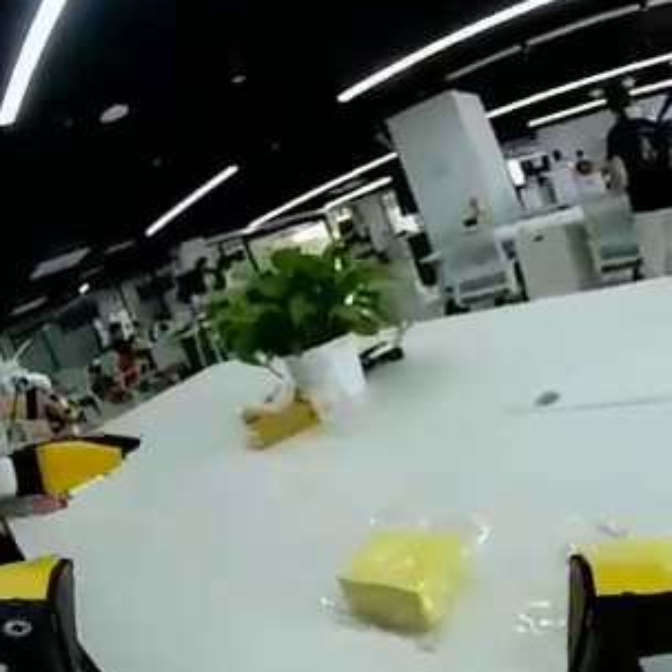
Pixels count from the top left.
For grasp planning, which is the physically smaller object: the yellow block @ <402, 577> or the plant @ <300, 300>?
The yellow block.

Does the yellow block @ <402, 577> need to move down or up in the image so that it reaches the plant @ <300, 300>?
Up.

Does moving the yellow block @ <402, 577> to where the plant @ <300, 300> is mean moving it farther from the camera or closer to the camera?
Farther.

